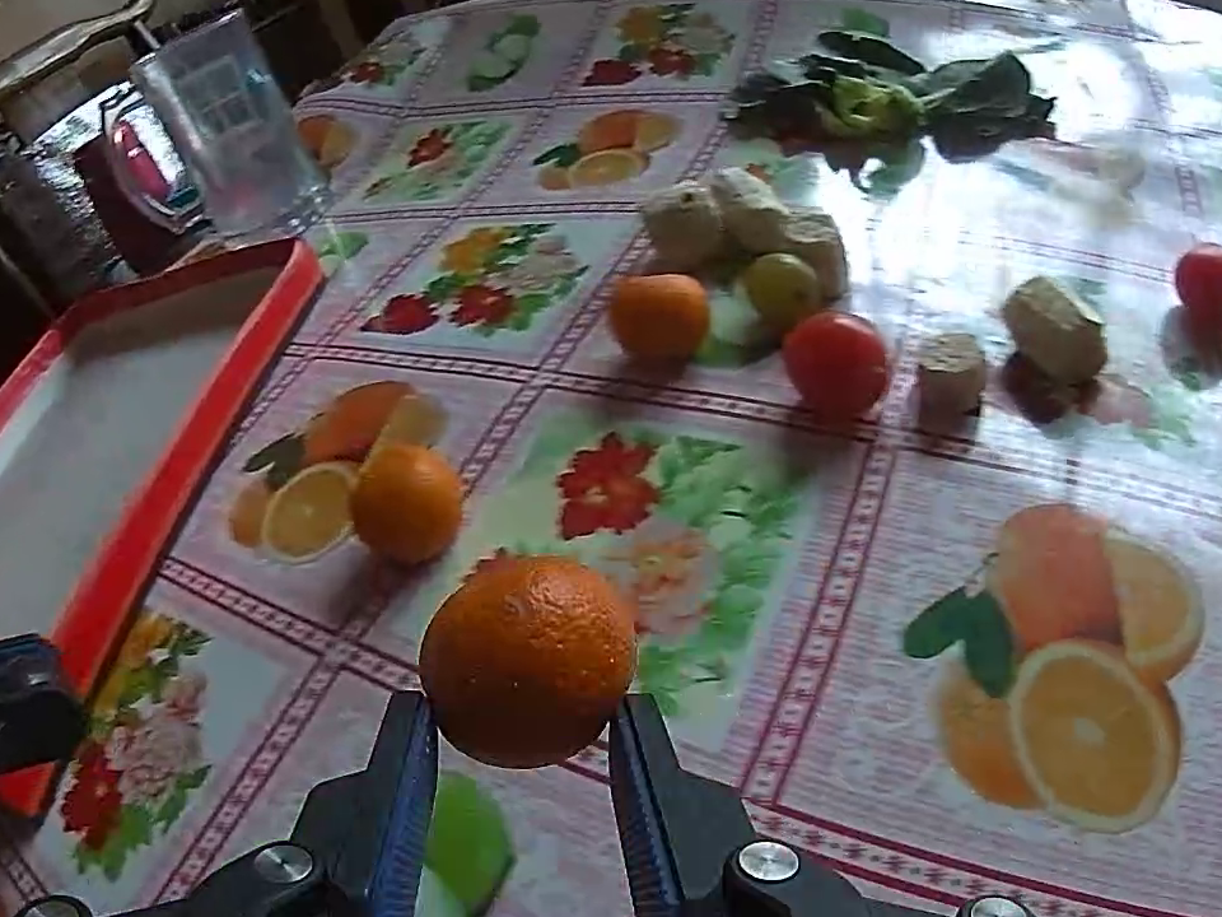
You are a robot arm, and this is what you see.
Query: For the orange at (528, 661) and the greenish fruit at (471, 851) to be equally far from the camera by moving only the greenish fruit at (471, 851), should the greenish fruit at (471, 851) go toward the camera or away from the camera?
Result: toward the camera
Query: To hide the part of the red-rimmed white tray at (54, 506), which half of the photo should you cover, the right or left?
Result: left
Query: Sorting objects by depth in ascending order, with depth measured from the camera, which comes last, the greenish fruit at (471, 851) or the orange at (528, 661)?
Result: the greenish fruit
